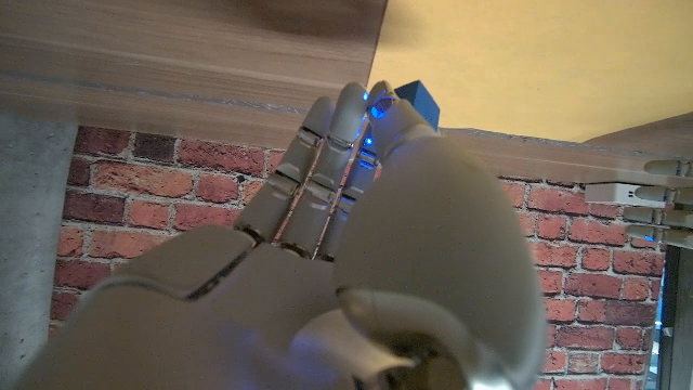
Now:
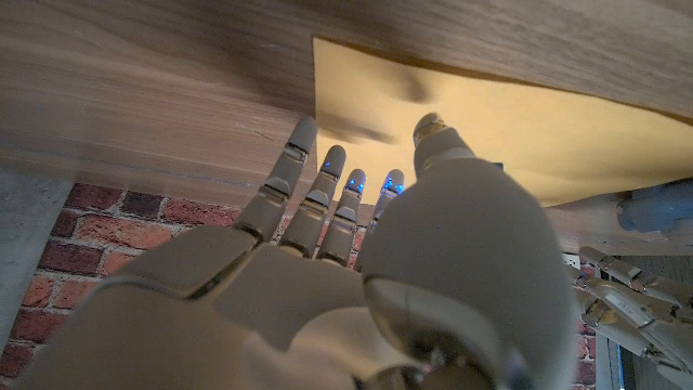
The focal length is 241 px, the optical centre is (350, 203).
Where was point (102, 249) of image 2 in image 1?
[123, 198]
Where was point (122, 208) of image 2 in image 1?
[135, 152]
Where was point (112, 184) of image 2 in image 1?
[117, 125]
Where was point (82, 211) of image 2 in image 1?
[93, 158]
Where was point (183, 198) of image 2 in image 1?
[197, 139]
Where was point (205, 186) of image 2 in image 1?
[217, 116]
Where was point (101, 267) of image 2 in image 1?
[126, 216]
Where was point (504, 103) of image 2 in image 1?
out of view
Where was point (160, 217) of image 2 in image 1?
[177, 161]
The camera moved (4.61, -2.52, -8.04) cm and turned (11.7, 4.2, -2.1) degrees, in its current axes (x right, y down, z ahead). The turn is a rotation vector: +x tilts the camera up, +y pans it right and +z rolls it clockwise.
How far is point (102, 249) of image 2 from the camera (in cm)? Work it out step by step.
In image 1: (123, 198)
Lens distortion: small
Corrected for the turn = (123, 198) rotated by (-11.7, -4.2, 2.1) degrees = (83, 240)
Parallax in x = 83 - 102 = -19 px
Pixels from centre = 83 - 350 = -267 px
Depth = (focal length * move right - pixels from centre * move ahead) / parallax = (241 * 4.61 - (-267) * (-8.04)) / (-19) = (1111.01 - 2146.68) / (-19) = -1035.67 / (-19) = 54.5 cm
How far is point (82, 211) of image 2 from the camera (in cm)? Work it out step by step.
In image 1: (93, 158)
Lens distortion: small
Corrected for the turn = (93, 158) rotated by (-11.7, -4.2, 2.1) degrees = (60, 196)
Parallax in x = 60 - 82 = -22 px
Pixels from centre = 60 - 350 = -290 px
Depth = (focal length * move right - pixels from centre * move ahead) / parallax = (241 * 4.61 - (-290) * (-8.04)) / (-22) = (1111.01 - 2331.6) / (-22) = -1220.59 / (-22) = 55.5 cm
